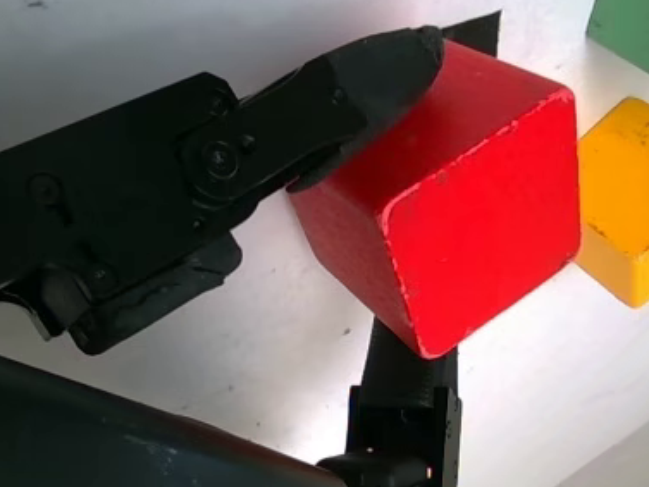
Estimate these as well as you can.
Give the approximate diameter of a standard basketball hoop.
About 46 cm (18 inches)
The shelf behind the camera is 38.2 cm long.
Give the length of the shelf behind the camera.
The shelf behind the camera is 38.2 cm long.
What distance is the red block located at column 458, row 193 from the camera at? Write numbers in words.
Five inches
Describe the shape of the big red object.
It is a chunky, cube-like block with slightly rounded edges.
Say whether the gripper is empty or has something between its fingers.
The gripper has a block between its fingers.
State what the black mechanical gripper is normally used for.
It is normally used for grasping and holding objects.
Can you estimate how far the surface at column 357, row 190 is from the surface at column 611, row 465? Write numbers in words.
Thirty-six inches
What is the distance between the camera and the surface at column 307, row 400? Write numbers in words.
Ten inches
